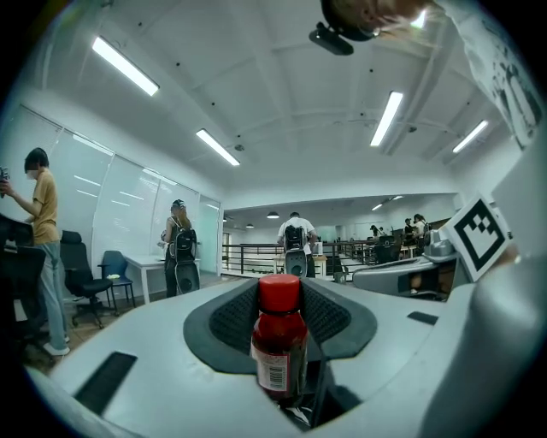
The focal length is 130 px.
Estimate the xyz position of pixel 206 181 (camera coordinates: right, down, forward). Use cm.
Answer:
(-197.8, -98.5, 330.8)

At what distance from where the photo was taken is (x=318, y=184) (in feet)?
10.786

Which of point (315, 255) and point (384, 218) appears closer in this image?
point (315, 255)

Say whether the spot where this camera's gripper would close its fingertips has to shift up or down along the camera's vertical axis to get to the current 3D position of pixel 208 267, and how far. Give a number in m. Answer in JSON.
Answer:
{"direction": "down", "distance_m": 1.454}

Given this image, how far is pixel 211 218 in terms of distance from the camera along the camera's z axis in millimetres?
3572

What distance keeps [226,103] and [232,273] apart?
14.350ft

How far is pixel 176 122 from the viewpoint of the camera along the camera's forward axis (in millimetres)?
2001

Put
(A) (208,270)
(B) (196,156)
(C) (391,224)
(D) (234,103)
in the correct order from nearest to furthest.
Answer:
1. (D) (234,103)
2. (B) (196,156)
3. (A) (208,270)
4. (C) (391,224)

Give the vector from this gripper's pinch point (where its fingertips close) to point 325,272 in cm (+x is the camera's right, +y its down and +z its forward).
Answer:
(82.9, 90.8, 192.0)

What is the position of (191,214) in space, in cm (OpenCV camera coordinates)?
(-209.7, -5.7, 285.6)

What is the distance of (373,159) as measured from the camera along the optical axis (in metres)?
2.940

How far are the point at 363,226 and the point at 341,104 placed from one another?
4.152 metres

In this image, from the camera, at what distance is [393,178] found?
2701 millimetres

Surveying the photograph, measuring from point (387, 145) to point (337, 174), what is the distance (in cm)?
168.0

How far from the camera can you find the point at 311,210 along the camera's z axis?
17.046 feet

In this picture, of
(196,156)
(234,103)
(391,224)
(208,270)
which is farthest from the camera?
(391,224)

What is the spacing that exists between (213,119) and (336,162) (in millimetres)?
3203

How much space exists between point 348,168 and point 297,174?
1.402m

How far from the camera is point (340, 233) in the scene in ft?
15.354

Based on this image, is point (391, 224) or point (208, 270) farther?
point (391, 224)

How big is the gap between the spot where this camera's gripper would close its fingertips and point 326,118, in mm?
3375

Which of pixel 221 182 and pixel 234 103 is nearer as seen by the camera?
pixel 234 103

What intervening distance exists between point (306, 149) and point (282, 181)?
3.869 feet

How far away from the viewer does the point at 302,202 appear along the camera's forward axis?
3.383m

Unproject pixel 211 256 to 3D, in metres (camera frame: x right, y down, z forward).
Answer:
(-1.931, 1.181, 3.501)

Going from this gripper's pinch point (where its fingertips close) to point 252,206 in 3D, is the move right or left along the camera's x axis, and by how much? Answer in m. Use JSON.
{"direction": "left", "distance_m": 0.711}

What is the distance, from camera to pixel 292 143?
316.2 cm
